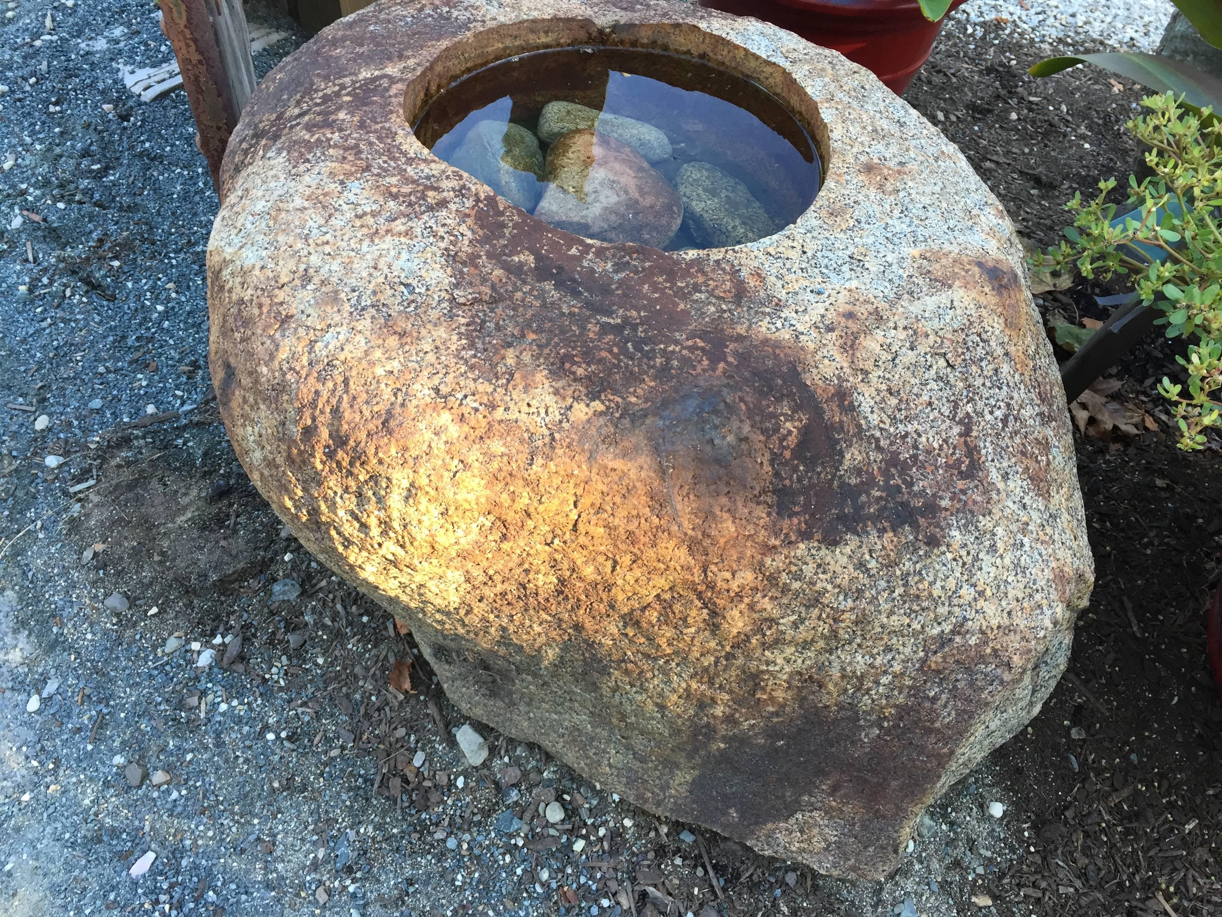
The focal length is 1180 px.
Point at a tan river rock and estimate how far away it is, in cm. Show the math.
Position in the image: (607, 192)
Edge pixels: (546, 165), (678, 224)
Size in the image = sqrt((678 - 546)^2 + (224 - 165)^2) = 145 px
Real size: about 9.3 cm
Depth = focal length * real size / size in the image = 1180 * 9.3 / 145 = 75.7 cm
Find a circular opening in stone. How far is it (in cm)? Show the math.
Position in the image: (629, 144)
Edge pixels: (420, 111), (816, 177)
Size in the image = sqrt((816 - 420)^2 + (177 - 111)^2) = 401 px
Real size: about 27.4 cm
Depth = focal length * real size / size in the image = 1180 * 27.4 / 401 = 80.6 cm
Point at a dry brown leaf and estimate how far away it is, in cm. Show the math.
Position in the image: (1107, 412)
Edge pixels: (1069, 405), (1156, 426)
Size in the image = sqrt((1156 - 1069)^2 + (426 - 405)^2) = 89 px
Real size: about 8.0 cm
Depth = focal length * real size / size in the image = 1180 * 8.0 / 89 = 106.1 cm
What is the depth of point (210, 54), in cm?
96.1
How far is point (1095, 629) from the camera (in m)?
0.897
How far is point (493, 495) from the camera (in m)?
0.573
